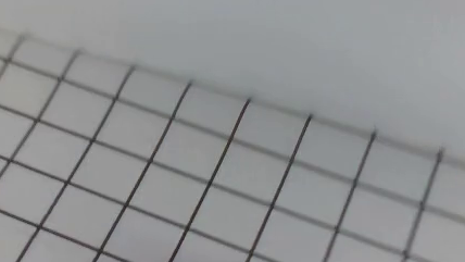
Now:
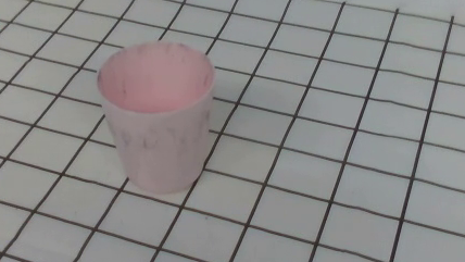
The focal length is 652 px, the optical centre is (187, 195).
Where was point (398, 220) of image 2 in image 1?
out of view
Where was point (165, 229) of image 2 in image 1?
out of view
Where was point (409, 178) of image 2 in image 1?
out of view
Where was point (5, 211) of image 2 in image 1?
out of view
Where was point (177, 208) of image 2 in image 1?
out of view
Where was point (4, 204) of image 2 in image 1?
out of view
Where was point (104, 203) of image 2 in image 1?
out of view
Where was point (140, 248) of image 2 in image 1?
out of view
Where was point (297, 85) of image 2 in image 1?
out of view
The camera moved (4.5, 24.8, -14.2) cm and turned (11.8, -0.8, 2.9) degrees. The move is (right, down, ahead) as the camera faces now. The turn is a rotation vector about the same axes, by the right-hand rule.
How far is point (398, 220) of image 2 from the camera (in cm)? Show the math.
In image 1: out of view, so can't triangulate
Depth by eye ≈ 46.3 cm
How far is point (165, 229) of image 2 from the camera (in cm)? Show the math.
In image 1: out of view, so can't triangulate
Depth by eye ≈ 46.3 cm
